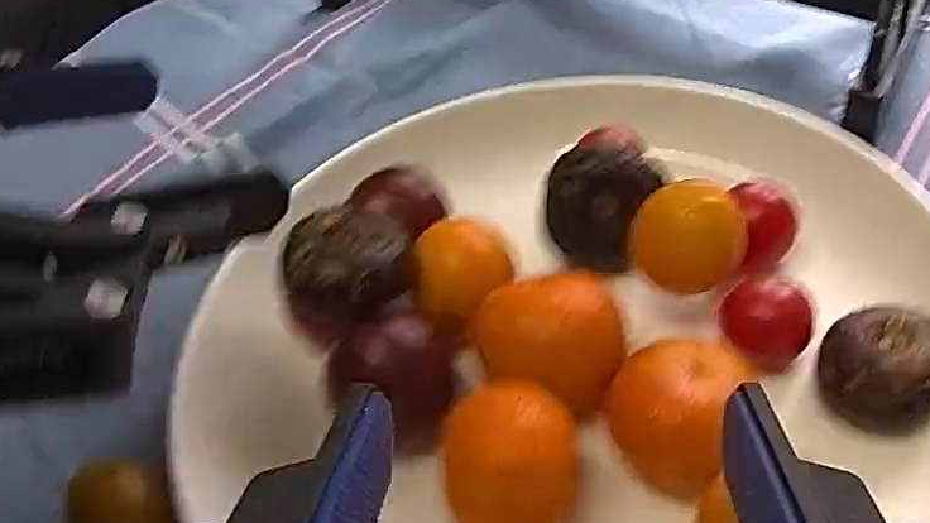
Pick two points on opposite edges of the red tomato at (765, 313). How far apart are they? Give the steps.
True size ≈ 2.9 cm
Edge pixels: (736, 284), (803, 351)
Size in pixels = √((803 − 736)² + (351 − 284)²) = 95 px
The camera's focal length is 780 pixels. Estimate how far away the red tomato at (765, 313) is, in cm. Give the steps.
Distance from the camera = focal length × true size ÷ size in pixels = 780 × 2.9 ÷ 95 = 23.8 cm
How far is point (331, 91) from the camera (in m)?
0.37
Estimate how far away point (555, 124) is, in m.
0.31
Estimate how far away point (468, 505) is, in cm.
18.4
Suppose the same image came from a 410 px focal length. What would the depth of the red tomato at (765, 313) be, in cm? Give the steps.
Distance from the camera = focal length × true size ÷ size in pixels = 410 × 2.9 ÷ 95 = 12.5 cm
